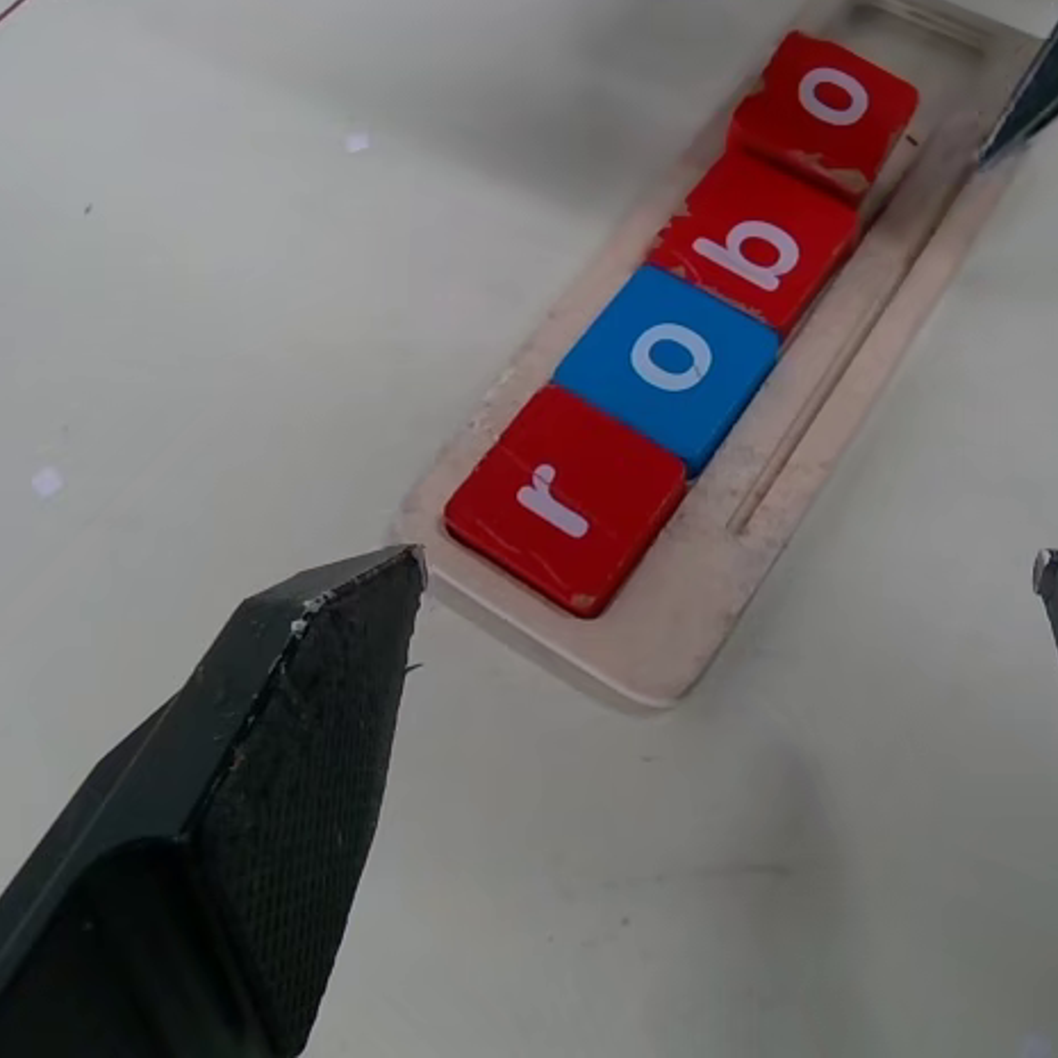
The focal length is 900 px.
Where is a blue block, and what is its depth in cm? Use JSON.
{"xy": [674, 362], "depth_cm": 16.1}
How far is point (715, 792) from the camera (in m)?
0.14
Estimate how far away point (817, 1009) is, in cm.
12.6
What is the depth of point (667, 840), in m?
0.14
